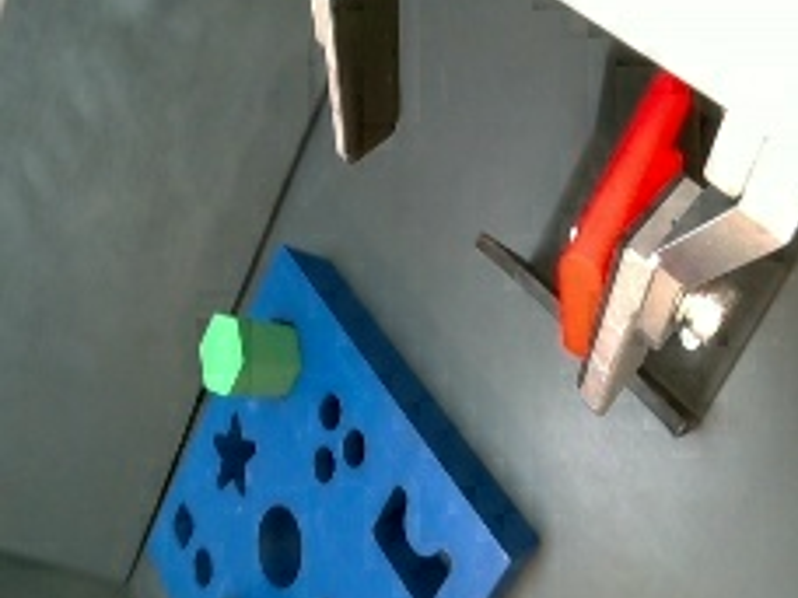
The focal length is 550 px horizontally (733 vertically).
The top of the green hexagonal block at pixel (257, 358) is 3.9in above the tabletop.
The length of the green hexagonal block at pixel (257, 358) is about 2.4in.
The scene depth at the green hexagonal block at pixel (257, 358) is 13.4in.
